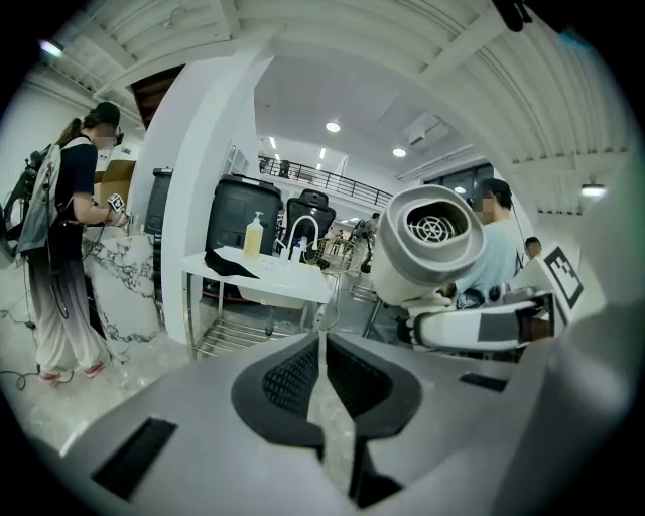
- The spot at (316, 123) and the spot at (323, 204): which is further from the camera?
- The spot at (316, 123).
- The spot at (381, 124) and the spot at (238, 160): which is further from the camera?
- The spot at (381, 124).
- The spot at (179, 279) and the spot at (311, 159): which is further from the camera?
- The spot at (311, 159).
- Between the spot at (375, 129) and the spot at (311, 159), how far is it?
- 2.72 m.
